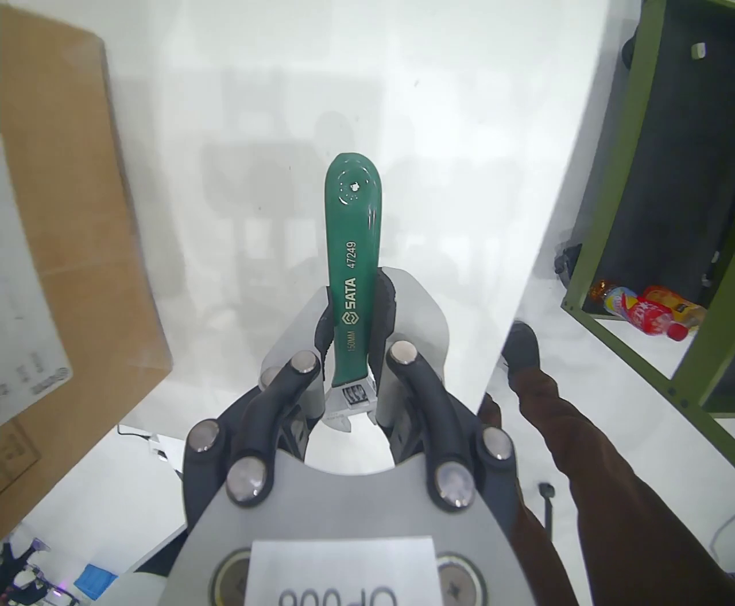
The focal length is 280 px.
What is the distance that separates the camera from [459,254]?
0.160m

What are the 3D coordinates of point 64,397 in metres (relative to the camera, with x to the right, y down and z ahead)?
(-0.157, 0.056, 0.140)

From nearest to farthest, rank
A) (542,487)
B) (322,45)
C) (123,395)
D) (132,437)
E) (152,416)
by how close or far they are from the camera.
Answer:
(322,45) < (123,395) < (152,416) < (542,487) < (132,437)

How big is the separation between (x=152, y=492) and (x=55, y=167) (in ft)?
6.783

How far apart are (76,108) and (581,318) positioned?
821mm

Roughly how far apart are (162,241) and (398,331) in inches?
7.11

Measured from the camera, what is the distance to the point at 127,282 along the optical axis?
0.581 feet

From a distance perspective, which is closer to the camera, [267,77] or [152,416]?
[267,77]

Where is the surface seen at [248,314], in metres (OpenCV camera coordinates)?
(-0.078, 0.015, 0.202)

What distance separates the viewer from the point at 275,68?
0.134 meters

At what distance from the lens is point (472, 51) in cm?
11.9

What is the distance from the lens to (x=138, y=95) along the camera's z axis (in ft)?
0.486

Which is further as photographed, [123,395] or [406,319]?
[123,395]

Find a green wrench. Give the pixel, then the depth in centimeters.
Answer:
[351, 252], 11.3 centimeters

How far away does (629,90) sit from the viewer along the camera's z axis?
46.6cm

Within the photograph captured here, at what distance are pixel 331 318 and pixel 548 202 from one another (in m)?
0.131

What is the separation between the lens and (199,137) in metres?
0.155

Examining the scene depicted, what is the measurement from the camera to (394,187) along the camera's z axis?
151 mm
